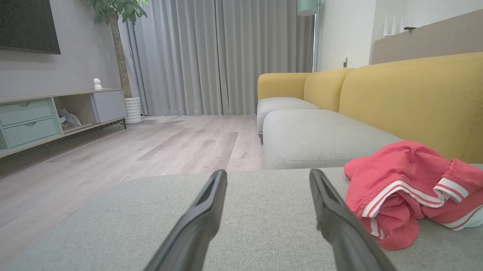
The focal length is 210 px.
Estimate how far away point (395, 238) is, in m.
0.242
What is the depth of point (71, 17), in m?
2.171
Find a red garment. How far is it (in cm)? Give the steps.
Pixel: (410, 185)
Opposite edges: (406, 140), (431, 218)
Span in the image = √((431 − 406)² + (218 − 140)²) = 82 px
Actual span ≈ 10.6 cm
Depth = focal length × actual span / span in the image = 210 × 10.6 / 82 = 27.1 cm
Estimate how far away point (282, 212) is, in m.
0.320
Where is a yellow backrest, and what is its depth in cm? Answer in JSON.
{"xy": [458, 102], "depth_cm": 65.7}
